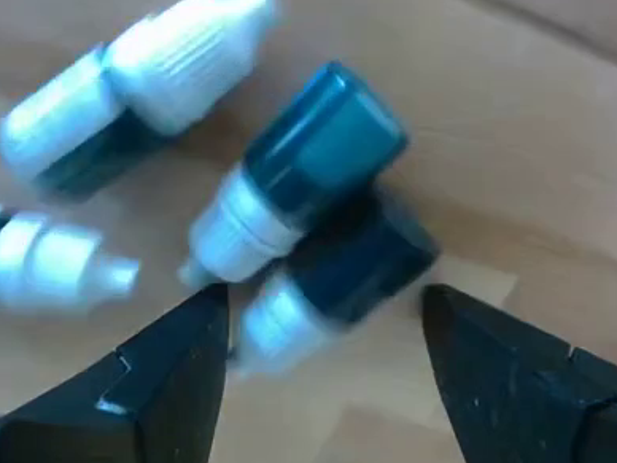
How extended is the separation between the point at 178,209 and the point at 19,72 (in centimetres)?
3.7

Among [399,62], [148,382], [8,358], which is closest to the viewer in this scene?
[148,382]

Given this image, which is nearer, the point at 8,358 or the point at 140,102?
the point at 140,102

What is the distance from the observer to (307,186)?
3.18 inches

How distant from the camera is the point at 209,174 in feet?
0.320

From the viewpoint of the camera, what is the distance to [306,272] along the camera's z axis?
9.0 centimetres

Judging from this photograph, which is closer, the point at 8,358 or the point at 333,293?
the point at 333,293

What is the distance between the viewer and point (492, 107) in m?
0.092

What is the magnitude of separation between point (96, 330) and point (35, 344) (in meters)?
0.015

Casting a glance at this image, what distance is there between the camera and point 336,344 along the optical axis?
0.375 ft

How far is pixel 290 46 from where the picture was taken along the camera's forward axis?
0.088 metres

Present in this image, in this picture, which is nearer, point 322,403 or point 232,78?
point 232,78

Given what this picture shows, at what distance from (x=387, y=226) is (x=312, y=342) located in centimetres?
2.6

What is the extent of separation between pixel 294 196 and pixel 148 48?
3.1 centimetres

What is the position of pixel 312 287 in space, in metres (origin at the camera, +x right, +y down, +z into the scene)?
(0.001, 0.010, 0.090)

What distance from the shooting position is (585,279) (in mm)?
107

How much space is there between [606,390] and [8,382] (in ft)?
0.397

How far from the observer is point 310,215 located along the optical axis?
0.084m

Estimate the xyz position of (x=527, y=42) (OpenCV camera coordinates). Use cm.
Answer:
(3.7, -3.2, 8.8)

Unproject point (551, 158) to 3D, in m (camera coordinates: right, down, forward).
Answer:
(0.044, -0.013, 0.096)

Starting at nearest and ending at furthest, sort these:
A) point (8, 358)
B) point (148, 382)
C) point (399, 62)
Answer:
1. point (148, 382)
2. point (399, 62)
3. point (8, 358)

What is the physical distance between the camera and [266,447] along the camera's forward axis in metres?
0.127
